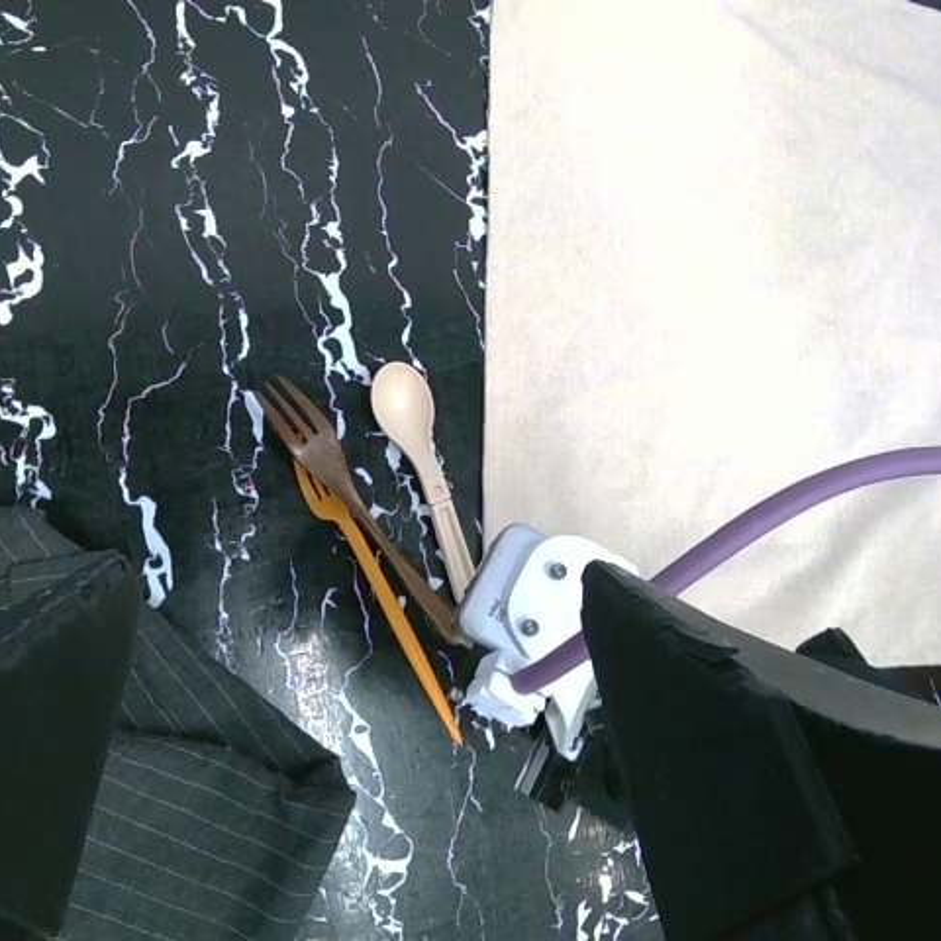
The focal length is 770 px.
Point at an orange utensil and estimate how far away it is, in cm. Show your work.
Position in the image: (326, 504)
Edge pixels: (303, 467), (452, 707)
Size in pixels = sqrt((452 - 303)^2 + (707 - 467)^2) = 282 px
Actual size ≈ 14.6 cm
Depth = focal length * actual size / size in pixels = 770 * 14.6 / 282 = 39.9 cm
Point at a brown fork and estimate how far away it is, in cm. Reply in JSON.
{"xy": [297, 420], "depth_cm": 37.3}
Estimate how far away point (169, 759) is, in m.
0.32
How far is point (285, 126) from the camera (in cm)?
40.8
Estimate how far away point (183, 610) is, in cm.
36.3
